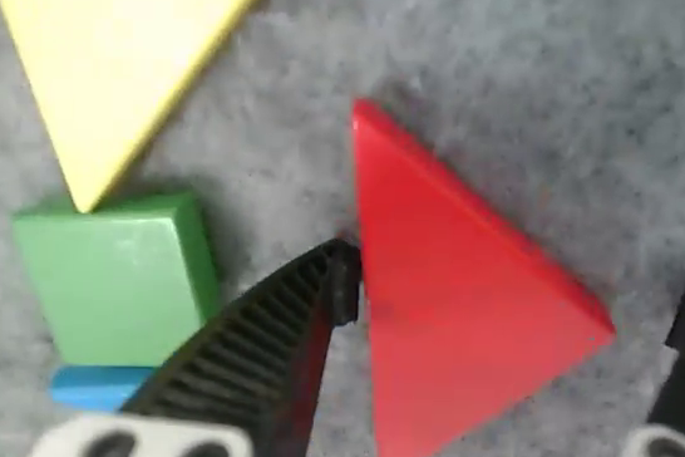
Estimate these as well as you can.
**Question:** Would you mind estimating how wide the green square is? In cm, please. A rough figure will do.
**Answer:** about 3 cm

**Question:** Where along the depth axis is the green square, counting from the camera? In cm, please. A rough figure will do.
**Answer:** about 10 cm

